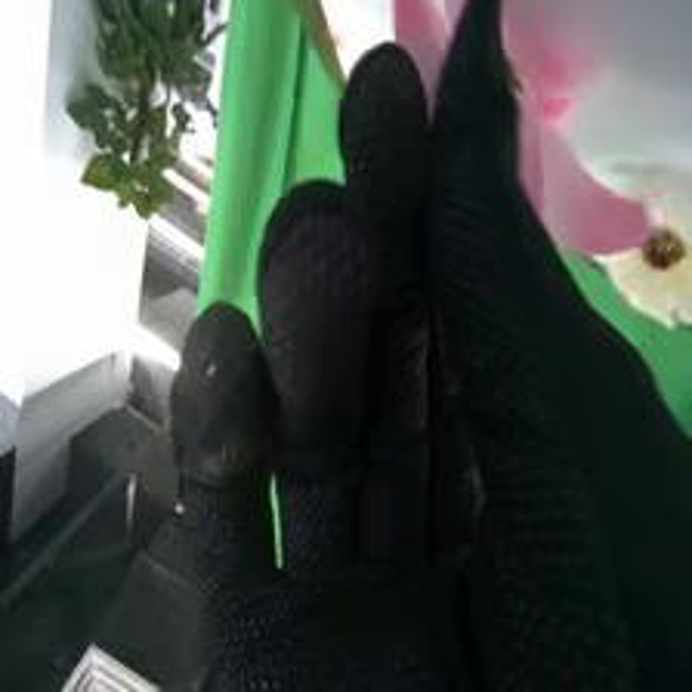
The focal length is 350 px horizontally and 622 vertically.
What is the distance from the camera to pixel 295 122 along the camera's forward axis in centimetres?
118.7

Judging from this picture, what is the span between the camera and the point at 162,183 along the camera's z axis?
8.798 ft

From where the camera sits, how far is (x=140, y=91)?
8.189 ft

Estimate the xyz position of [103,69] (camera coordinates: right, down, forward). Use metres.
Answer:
(-1.722, -1.081, 2.422)

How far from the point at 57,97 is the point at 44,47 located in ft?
0.645

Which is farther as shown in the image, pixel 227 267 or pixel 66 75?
pixel 66 75

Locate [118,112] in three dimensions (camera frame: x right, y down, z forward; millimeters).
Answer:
(-1651, -932, 2479)

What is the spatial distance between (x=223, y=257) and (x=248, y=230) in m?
0.113

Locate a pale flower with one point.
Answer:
(665, 254)

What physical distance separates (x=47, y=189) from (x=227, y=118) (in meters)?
1.996

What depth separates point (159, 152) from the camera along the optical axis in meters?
2.650

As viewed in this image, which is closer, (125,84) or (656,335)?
(656,335)

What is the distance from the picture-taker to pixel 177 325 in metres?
3.788

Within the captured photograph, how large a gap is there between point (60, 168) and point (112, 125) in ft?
1.231

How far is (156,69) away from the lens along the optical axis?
8.014ft

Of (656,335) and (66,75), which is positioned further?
(66,75)

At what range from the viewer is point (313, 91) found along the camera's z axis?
1.165m

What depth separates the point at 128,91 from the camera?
98.09 inches
